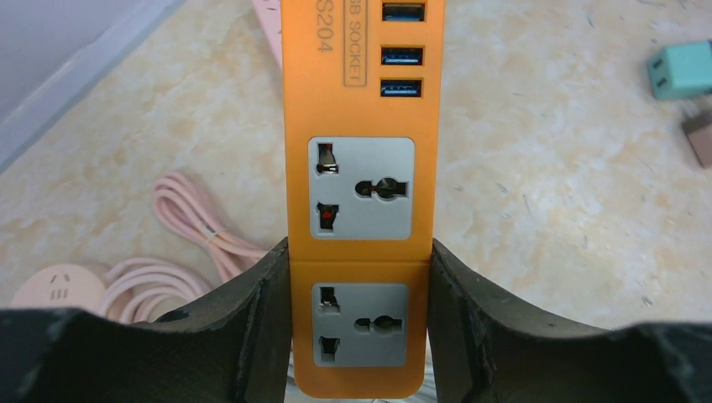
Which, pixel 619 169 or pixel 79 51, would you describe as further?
pixel 79 51

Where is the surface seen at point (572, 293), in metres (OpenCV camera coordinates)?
(0.175, 0.076, 0.299)

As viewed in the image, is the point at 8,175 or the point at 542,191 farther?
the point at 8,175

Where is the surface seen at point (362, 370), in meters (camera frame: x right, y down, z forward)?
(0.000, 0.061, 0.131)

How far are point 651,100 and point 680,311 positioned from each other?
0.592 feet

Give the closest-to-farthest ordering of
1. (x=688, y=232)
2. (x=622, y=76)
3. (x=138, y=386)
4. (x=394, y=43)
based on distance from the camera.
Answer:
(x=138, y=386) → (x=394, y=43) → (x=688, y=232) → (x=622, y=76)

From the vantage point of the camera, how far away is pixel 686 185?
0.303 m

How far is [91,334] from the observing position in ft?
0.127

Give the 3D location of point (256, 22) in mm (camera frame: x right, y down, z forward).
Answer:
(-113, -192, 386)

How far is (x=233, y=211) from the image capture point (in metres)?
0.349

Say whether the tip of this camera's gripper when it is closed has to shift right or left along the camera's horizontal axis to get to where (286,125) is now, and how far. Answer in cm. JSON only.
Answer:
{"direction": "left", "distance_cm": 2.3}

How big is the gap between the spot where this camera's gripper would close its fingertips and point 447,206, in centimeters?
19.2

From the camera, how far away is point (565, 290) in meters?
0.300

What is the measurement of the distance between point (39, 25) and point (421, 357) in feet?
1.532

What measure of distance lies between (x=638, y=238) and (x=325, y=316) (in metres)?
0.300

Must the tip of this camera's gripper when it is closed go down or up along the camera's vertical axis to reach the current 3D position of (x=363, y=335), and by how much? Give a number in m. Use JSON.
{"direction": "down", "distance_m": 0.028}

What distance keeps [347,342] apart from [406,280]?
0.103ft

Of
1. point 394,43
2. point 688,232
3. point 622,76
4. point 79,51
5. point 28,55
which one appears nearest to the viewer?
point 394,43

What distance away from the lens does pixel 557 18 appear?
34.4cm

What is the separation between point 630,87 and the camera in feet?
1.061

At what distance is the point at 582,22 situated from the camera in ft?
1.115

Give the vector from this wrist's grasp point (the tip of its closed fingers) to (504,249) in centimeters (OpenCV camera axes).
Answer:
(12.3, 2.2, 16.2)

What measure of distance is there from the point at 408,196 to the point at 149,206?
335 mm

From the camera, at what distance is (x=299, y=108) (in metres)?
0.111

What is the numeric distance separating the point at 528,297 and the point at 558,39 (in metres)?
0.242

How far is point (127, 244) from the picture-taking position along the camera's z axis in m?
0.357

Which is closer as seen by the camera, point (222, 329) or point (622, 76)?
point (222, 329)
